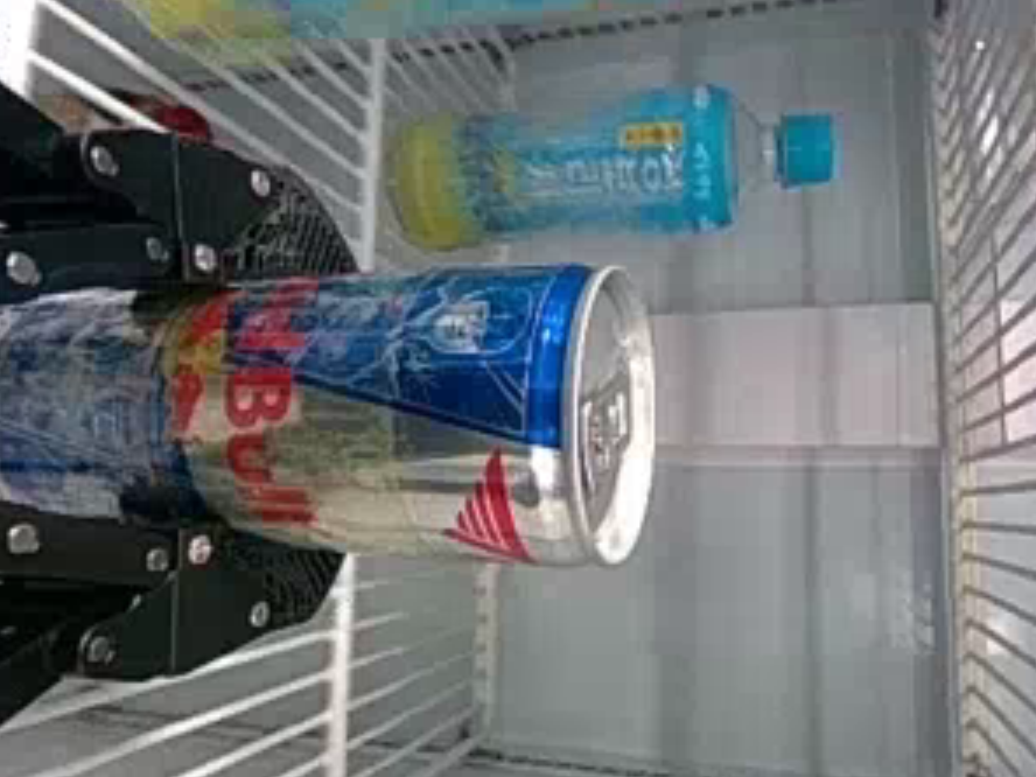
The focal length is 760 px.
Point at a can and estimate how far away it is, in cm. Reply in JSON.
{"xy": [379, 414], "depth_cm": 12.3}
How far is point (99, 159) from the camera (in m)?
0.110
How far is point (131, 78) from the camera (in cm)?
56.7
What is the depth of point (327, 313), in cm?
13.1
